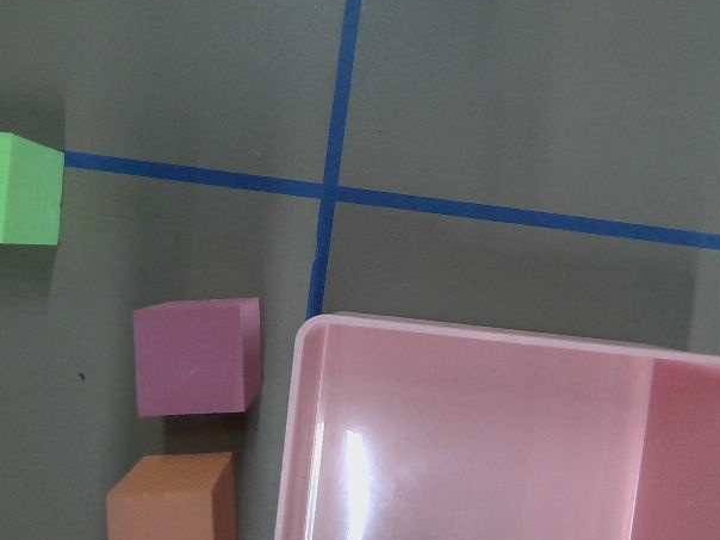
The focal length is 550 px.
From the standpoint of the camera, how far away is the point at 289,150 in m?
0.37

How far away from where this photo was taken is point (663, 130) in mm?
372

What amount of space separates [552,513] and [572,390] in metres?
0.09

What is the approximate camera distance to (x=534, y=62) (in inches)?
14.50

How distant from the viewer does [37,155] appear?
333 millimetres

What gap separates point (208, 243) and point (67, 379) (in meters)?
0.13

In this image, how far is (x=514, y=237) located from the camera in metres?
0.37

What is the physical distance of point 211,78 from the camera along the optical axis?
1.195ft

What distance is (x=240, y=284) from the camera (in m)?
0.37

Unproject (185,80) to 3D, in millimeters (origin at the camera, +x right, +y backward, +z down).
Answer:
(-115, -364, -125)

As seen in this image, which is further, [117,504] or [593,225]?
[593,225]

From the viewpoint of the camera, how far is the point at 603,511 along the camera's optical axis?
1.245 ft

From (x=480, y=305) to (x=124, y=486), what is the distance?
24.8 centimetres

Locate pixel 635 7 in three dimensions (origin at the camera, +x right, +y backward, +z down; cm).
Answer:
(18.6, -36.8, -17.7)

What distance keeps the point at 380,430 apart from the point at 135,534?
0.524 ft

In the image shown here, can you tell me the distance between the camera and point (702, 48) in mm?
370

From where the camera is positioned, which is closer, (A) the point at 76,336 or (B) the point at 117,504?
(B) the point at 117,504

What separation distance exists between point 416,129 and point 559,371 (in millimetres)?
191

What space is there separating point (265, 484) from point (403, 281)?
168 mm

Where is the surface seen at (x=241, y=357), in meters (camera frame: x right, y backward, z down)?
(-0.067, -0.313, 0.049)
